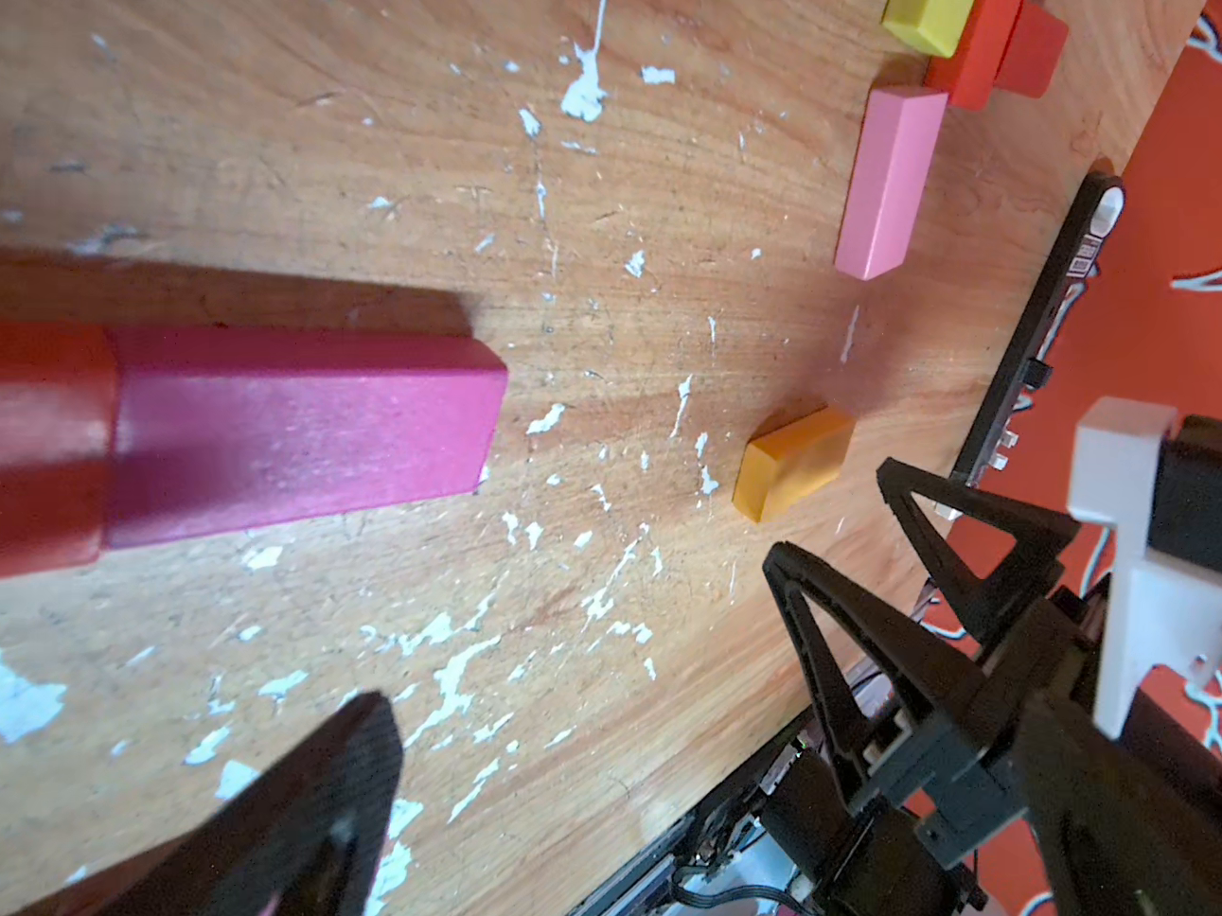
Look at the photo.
Query: Width of the pink block at (274, 427) greater than 1.4 cm?
Options: No | Yes
Result: Yes
